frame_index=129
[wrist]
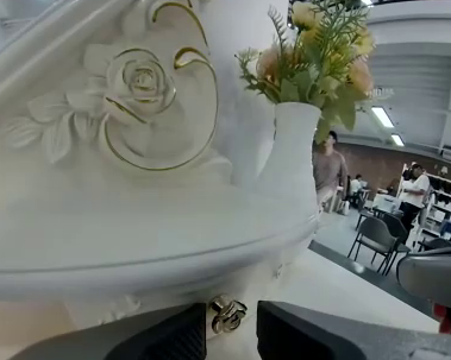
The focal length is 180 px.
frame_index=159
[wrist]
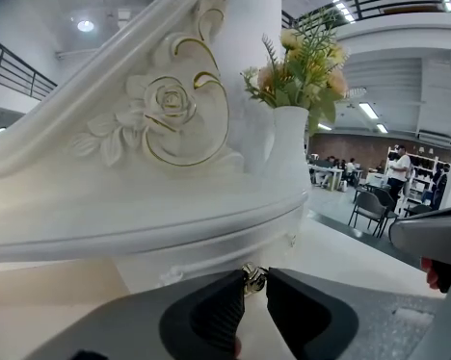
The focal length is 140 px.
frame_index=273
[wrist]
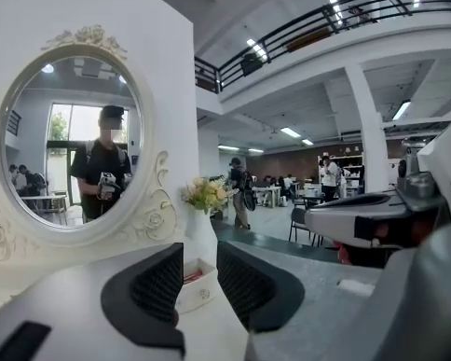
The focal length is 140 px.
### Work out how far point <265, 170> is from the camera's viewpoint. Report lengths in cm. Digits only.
569.7

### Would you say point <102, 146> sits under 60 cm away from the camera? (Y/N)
Y

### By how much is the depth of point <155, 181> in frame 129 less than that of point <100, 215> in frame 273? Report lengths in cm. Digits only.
12.9

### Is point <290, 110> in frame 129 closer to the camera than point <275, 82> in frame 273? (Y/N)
Y

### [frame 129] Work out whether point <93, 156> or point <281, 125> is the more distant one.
point <281, 125>

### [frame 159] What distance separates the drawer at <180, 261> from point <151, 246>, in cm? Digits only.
2.6

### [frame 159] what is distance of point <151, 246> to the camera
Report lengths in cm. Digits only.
7.4

